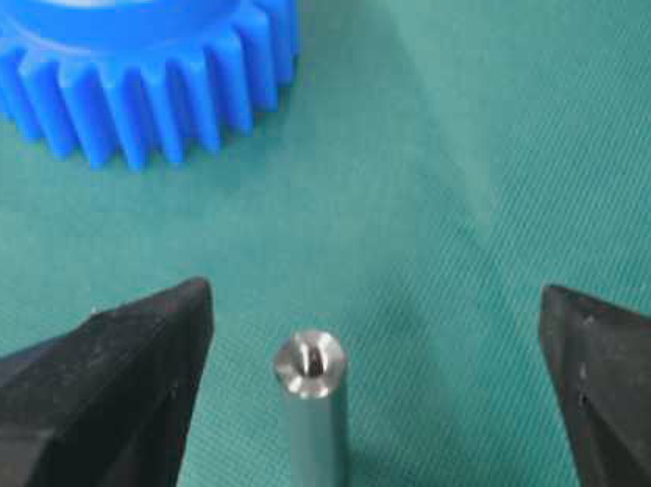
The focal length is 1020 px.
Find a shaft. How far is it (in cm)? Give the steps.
Location: (314, 411)
Endpoints: (282, 415), (346, 414)
Size in pixels = sqrt((346 - 282)^2 + (415 - 414)^2) = 64 px
Real size: about 1.1 cm
Distance from the camera = focal length * real size / size in pixels = 1020 * 1.1 / 64 = 17.5 cm
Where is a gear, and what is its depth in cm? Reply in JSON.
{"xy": [127, 21], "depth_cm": 21.7}
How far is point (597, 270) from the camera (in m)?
0.231
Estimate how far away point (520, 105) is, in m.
0.257
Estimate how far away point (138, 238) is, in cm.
23.4
